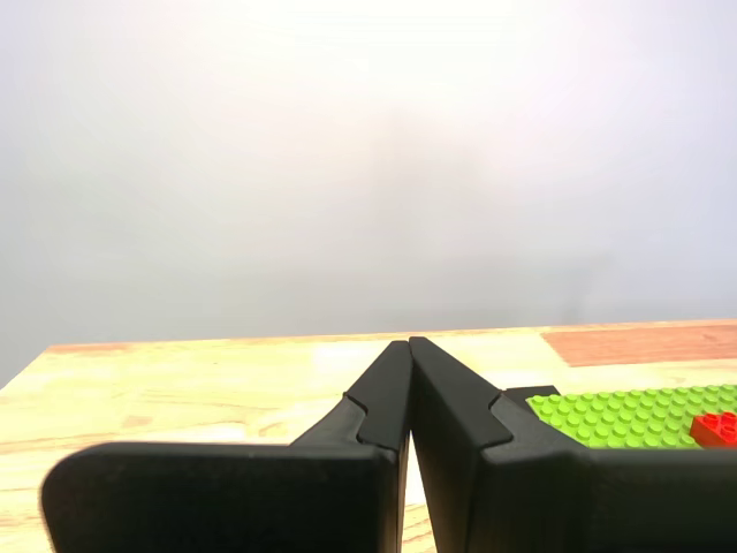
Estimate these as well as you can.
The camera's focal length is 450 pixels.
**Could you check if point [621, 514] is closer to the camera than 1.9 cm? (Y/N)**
N

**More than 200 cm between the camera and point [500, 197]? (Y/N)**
N

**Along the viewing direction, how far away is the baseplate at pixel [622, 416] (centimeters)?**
38.7 cm

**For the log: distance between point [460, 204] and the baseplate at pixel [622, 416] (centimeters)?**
70.9 cm

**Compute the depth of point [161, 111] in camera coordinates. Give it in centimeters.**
90.6 cm

